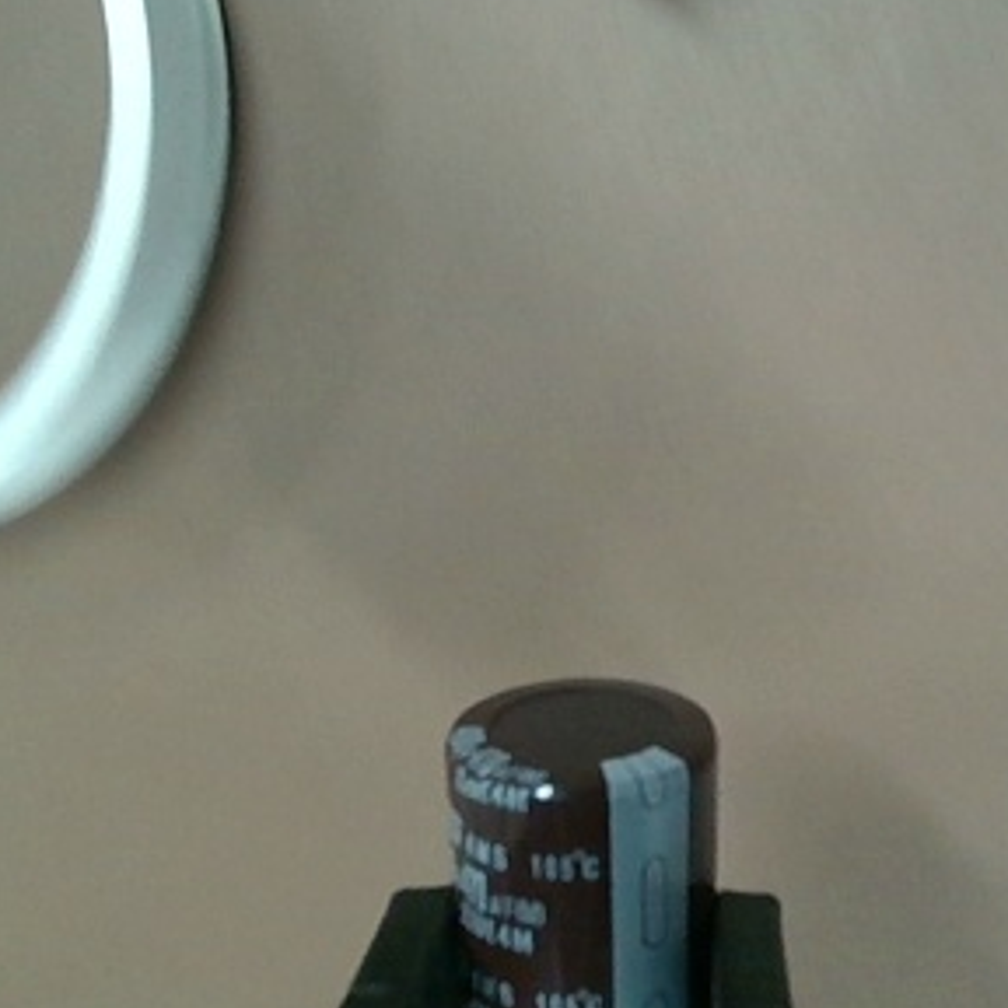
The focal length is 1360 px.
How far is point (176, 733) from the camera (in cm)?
26.1
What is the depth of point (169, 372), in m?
0.252
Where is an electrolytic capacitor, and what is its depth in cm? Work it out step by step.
Location: (572, 771)
Edge pixels: (460, 920), (691, 920)
Size in the image = 691 - 460 = 231 px
Physical size ≈ 2.5 cm
Depth = focal length · physical size / size in the image = 1360 · 2.5 / 231 = 14.7 cm
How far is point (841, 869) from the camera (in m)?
0.234
